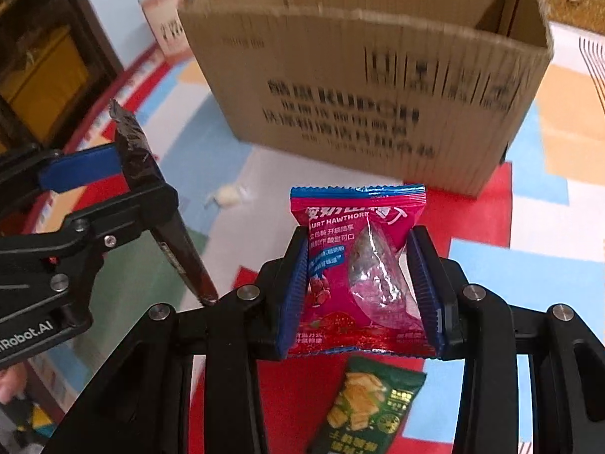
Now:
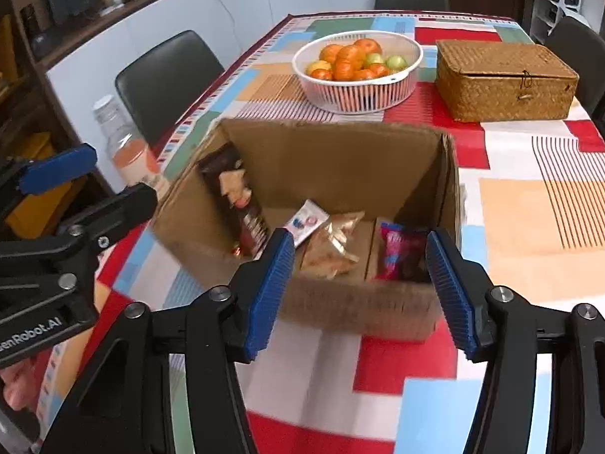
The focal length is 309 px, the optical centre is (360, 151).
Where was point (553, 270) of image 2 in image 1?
[603, 155]
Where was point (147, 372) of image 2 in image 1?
on the gripper
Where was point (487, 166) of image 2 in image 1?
hidden
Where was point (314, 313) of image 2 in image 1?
[362, 121]
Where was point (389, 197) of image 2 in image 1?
hidden
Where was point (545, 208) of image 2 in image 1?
[594, 98]
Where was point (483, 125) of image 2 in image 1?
hidden
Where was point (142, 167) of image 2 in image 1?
[173, 9]
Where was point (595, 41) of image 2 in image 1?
out of view
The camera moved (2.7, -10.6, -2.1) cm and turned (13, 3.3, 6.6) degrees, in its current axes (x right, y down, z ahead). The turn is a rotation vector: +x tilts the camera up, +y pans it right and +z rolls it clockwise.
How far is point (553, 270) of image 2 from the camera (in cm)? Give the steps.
In image 1: (603, 155)
Lens distortion: too large to triangulate
Depth: about 29.7 cm
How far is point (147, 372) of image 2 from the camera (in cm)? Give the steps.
In image 1: it moves with the camera, so can't triangulate
Depth: about 4.6 cm
